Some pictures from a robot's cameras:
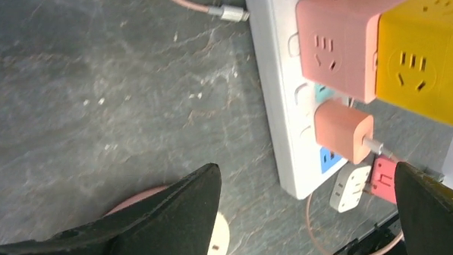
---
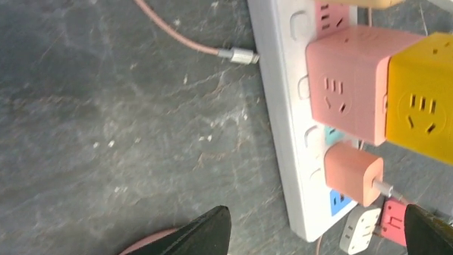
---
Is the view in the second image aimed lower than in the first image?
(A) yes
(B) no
B

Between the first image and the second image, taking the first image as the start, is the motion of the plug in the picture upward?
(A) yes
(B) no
B

